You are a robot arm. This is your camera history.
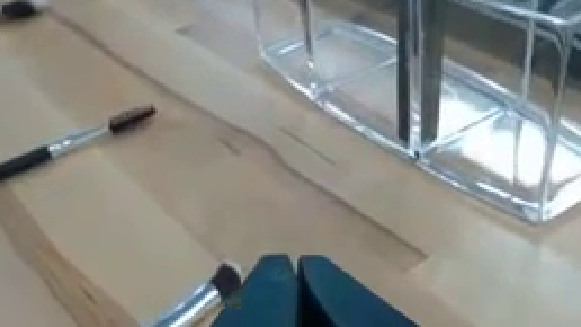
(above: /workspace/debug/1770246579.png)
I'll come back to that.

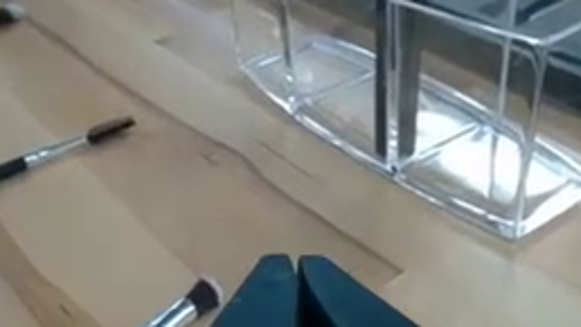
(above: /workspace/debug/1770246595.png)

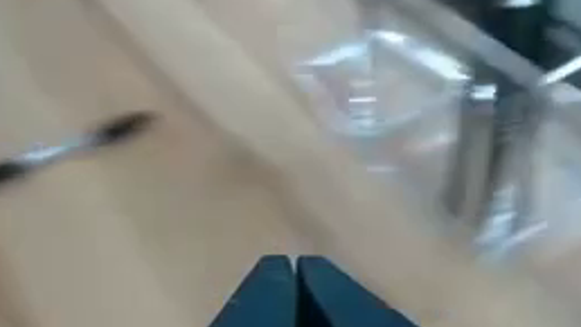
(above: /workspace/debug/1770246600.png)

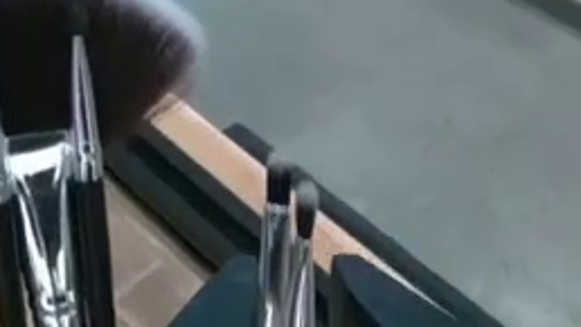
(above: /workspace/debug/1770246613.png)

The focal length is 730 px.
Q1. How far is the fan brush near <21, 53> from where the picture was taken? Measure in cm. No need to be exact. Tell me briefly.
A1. 14cm, roughly.

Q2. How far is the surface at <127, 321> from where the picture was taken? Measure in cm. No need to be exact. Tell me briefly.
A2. Approximately 22cm.

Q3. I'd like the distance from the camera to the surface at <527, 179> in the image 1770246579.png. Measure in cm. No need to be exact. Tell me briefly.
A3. Roughly 28cm.

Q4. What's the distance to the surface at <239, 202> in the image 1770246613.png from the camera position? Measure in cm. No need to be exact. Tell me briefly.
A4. Roughly 24cm from the viewpoint.

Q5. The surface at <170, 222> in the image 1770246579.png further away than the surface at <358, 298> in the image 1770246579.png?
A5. Yes

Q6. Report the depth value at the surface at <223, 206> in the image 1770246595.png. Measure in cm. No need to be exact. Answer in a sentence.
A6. It's roughly 30cm from the lens.

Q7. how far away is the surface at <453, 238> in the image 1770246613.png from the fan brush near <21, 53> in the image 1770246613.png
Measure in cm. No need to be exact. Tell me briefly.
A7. Looks like 113cm.

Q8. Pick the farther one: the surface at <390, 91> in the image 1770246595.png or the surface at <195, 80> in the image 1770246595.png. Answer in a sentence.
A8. It's the surface at <195, 80> in the image 1770246595.png.

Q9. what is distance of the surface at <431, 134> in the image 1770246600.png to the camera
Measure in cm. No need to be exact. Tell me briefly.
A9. 29cm.

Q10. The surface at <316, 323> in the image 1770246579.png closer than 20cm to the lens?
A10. Yes

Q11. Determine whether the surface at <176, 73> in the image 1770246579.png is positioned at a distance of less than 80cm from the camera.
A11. Yes

